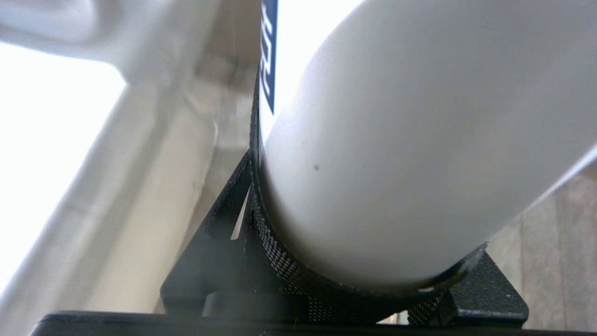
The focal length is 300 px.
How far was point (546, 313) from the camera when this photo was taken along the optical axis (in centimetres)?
50.1

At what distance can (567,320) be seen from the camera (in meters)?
0.502

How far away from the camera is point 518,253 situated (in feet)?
1.772

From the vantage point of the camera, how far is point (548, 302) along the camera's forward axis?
52.2 cm

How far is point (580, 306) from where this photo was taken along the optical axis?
52.7 cm
